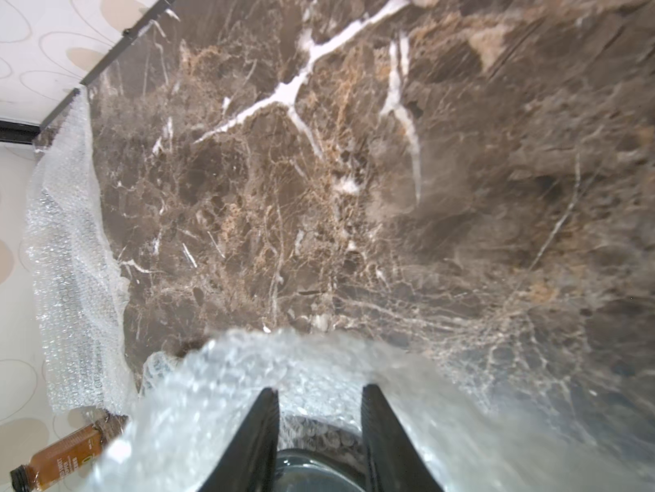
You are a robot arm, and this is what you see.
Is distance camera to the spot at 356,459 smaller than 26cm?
Yes.

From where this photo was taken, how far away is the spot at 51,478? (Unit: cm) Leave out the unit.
41.9

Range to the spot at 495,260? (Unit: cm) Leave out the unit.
11.9

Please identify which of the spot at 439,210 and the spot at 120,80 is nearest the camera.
spot at 439,210

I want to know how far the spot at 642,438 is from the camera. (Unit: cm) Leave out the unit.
10.3

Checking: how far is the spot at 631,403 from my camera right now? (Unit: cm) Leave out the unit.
10.3

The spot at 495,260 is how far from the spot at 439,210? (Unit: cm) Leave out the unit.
3.0

